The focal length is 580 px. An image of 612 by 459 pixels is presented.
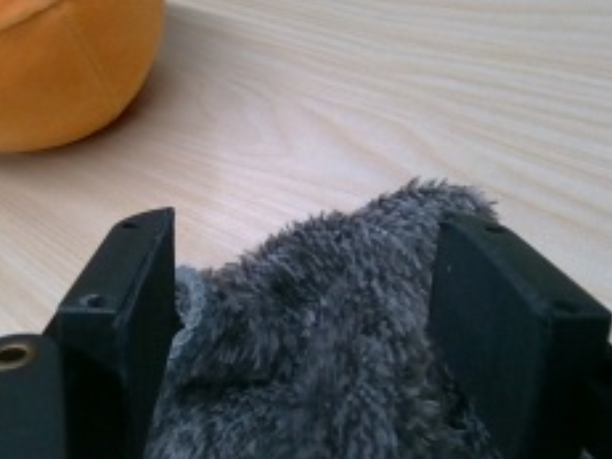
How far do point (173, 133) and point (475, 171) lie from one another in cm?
11.9

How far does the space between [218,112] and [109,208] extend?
6.1 cm

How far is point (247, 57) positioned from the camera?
26.1 cm

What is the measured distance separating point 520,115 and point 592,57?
4.3 cm

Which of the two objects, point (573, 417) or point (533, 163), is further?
point (533, 163)

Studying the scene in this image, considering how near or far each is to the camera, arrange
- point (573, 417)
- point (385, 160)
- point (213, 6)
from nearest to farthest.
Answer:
point (573, 417)
point (385, 160)
point (213, 6)

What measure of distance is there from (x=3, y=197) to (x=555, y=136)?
211 mm

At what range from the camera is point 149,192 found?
0.215m

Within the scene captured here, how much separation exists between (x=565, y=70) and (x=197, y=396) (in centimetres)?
18.9

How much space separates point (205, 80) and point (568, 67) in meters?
0.147

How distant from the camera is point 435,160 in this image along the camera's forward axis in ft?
0.674

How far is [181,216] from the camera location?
20.5 centimetres

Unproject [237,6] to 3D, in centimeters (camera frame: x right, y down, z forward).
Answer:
(-3.6, -11.5, 29.1)

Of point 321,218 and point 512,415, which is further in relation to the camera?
point 321,218

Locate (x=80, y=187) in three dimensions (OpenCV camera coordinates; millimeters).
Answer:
(-91, -17, 223)

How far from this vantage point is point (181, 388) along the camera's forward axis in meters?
0.114

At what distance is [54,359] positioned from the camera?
2.47 inches

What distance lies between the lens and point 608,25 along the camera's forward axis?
23.9 cm

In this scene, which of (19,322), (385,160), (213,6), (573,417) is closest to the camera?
(573,417)

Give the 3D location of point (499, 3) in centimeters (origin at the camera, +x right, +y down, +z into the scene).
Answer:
(8.4, -9.9, 25.9)

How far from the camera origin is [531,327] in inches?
2.90

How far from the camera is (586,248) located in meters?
0.177

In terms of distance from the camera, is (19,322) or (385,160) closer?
(19,322)
